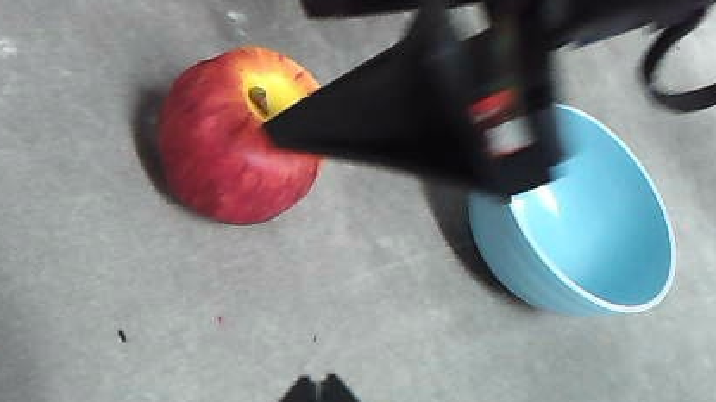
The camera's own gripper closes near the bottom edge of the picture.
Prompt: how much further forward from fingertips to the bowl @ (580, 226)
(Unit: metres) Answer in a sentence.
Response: To be level with the bowl @ (580, 226), the gripper must still advance 0.331 m.

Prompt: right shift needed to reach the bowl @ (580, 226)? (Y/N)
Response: Y

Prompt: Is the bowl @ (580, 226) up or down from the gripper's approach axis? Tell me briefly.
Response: Move down.

